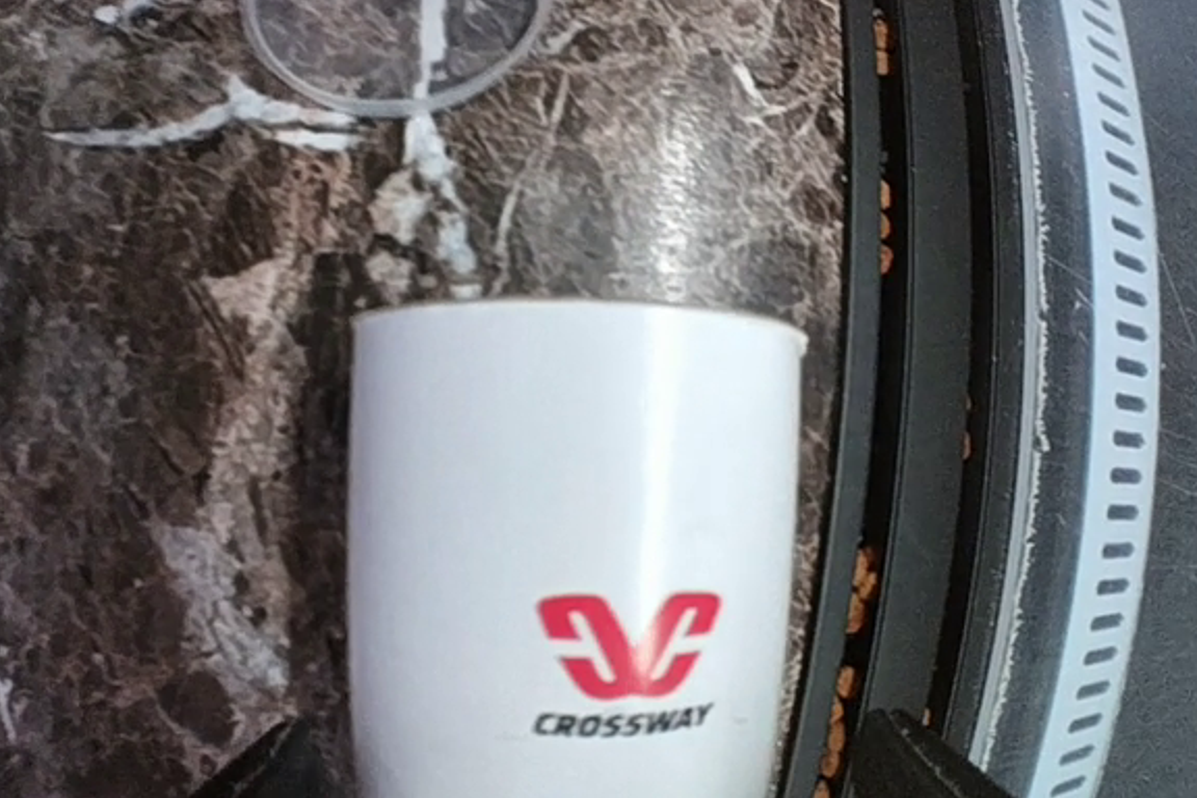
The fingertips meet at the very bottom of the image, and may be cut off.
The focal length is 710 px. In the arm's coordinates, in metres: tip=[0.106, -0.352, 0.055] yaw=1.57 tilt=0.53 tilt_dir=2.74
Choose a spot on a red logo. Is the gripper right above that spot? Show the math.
Red logo: pixel (632, 663)
Spot straight below the gripper: (593, 763)
Gap right in the picture ≈ 0.000 m
Gap up in the picture ≈ 0.023 m
Picture right, in the arm's axes = (cos(yaw), sin(yaw)) = (cos(1.57), sin(1.57)) = (0.001, 1.000)
Picture up, in the arm's axes = (-sin(yaw), cos(yaw)) = (-1.000, 0.001)
Move = gap right × picture right + gap up × picture up = 0.000 × (0.001, 1.000) + 0.023 × (-1.000, 0.001) = (-0.023, 0.000) m
New position = tip + move = (0.106, -0.352) + (-0.023, 0.000) = (0.083, -0.352) m
Length of the move = √((-0.023)² + 0.000²) = 0.023 m
Lined up (within 0.02 m)? 0.023 ≥ 0.02, so no
